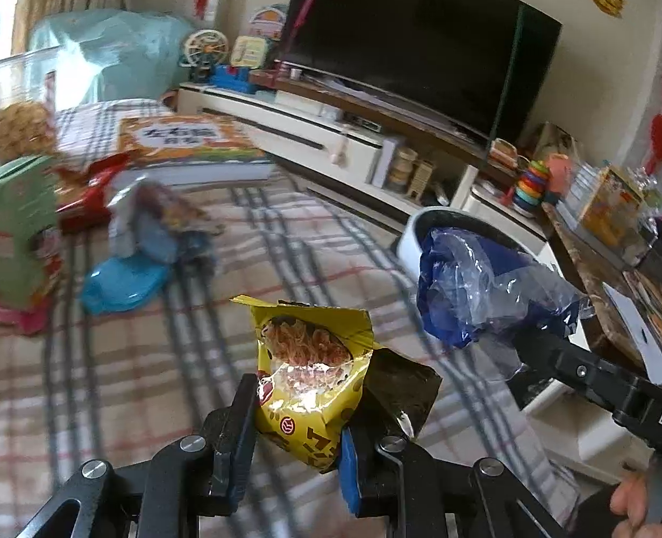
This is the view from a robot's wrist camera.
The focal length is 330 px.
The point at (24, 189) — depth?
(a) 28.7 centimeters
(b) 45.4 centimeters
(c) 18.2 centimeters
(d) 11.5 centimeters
d
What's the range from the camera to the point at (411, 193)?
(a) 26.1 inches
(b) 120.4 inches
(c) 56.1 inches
c
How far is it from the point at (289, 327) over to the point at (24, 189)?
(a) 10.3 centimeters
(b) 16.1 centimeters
b
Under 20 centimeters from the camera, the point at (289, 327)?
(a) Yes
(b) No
a
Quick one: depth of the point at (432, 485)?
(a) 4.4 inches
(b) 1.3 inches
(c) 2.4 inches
c
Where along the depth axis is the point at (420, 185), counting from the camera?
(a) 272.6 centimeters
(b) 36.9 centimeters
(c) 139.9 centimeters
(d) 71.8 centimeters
c
